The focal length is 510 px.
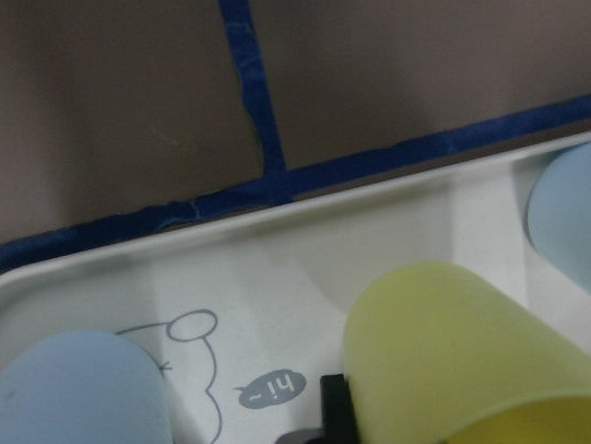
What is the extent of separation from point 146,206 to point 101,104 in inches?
1.48

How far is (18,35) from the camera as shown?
0.163 m

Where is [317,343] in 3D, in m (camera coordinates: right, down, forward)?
(0.009, 0.051, 0.211)

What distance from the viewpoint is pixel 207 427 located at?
0.211 meters

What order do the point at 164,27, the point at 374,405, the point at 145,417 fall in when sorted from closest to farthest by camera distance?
the point at 374,405 < the point at 145,417 < the point at 164,27

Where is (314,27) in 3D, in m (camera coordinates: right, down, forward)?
(0.007, -0.069, 0.179)

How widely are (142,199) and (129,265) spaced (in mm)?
25

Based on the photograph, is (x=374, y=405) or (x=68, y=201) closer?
(x=374, y=405)

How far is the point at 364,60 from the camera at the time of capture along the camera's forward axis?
18.6 cm

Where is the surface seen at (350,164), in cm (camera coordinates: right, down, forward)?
(2.1, -2.2, 19.5)

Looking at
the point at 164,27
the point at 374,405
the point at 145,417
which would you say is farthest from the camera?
the point at 164,27

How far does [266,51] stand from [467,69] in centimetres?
7.8

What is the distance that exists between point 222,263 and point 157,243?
0.025 meters

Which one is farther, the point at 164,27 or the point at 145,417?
the point at 164,27

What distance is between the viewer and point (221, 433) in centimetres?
21.3

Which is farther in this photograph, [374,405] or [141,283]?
[141,283]

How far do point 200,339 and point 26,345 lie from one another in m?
0.062

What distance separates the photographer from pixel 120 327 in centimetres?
19.2

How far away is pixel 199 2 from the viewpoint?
0.170 meters

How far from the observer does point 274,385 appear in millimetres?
212

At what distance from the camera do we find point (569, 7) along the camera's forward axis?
0.642 feet

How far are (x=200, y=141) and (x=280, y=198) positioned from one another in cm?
3.6

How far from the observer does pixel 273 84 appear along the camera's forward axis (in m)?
0.182
